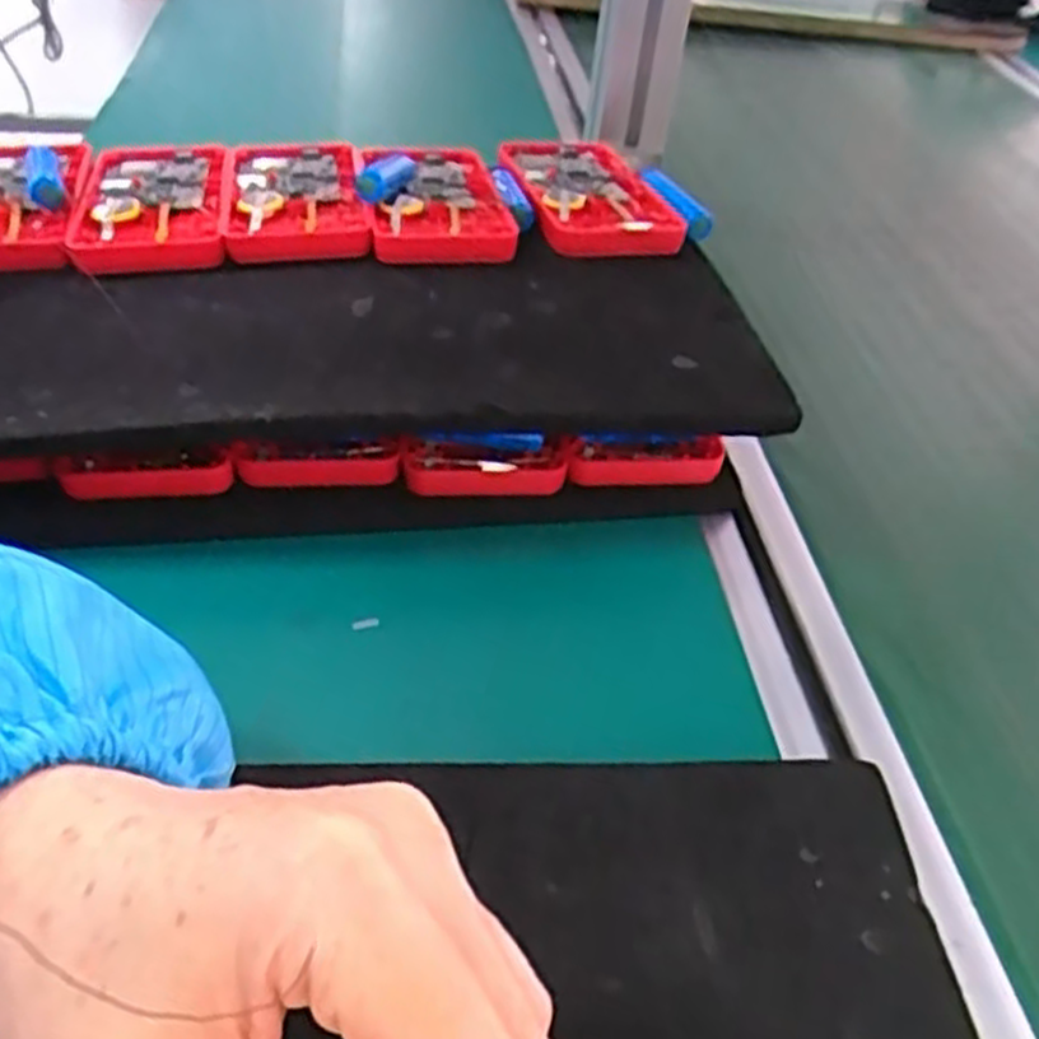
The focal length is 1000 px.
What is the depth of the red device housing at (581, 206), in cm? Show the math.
Endpoints: (500, 145), (684, 243)
Real size ≈ 10.0 cm
Apparent size = √((684 - 500)² + (243 - 145)²) = 208 px
Depth = focal length · real size / apparent size = 1000 · 10.0 / 208 = 48.1 cm
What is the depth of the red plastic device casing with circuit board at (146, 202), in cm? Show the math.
Endpoints: (65, 236), (222, 236)
Real size ≈ 6.9 cm
Apparent size = 222 - 65 = 157 px
Depth = focal length · real size / apparent size = 1000 · 6.9 / 157 = 43.9 cm
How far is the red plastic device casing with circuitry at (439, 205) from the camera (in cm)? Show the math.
Endpoints: (371, 227), (519, 227)
Real size ≈ 6.7 cm
Apparent size = 519 - 371 = 148 px
Depth = focal length · real size / apparent size = 1000 · 6.7 / 148 = 45.3 cm
